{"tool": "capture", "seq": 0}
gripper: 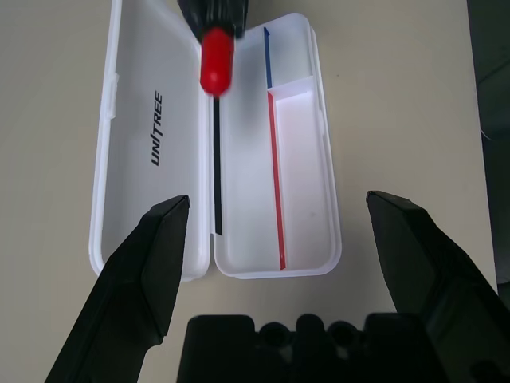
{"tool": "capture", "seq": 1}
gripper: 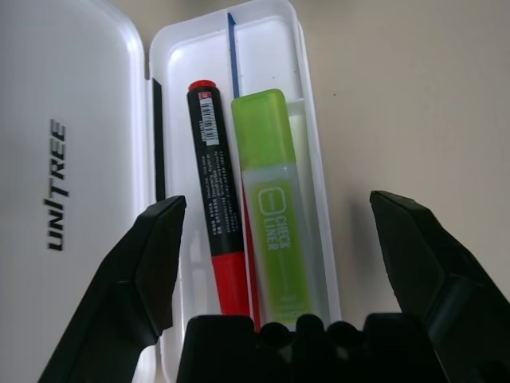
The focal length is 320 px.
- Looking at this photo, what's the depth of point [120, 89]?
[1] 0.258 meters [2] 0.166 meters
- [2] 0.166 meters
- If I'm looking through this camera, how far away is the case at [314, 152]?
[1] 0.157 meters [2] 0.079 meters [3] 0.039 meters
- [1] 0.157 meters
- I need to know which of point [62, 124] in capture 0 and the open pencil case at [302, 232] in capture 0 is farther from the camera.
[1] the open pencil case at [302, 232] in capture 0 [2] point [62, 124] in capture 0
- [2] point [62, 124] in capture 0
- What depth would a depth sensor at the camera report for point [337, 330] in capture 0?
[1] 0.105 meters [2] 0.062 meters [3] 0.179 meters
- [2] 0.062 meters
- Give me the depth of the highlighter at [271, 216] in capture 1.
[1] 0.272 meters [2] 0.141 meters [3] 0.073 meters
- [2] 0.141 meters
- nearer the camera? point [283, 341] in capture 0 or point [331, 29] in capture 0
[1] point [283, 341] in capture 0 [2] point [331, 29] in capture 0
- [1] point [283, 341] in capture 0
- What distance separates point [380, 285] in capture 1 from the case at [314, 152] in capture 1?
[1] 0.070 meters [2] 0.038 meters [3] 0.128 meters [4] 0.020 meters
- [1] 0.070 meters
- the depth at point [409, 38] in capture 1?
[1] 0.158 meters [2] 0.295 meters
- [1] 0.158 meters
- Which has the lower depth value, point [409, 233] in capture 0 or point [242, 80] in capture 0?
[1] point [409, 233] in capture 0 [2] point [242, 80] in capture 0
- [1] point [409, 233] in capture 0
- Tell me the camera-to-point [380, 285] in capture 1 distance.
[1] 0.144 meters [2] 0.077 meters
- [1] 0.144 meters
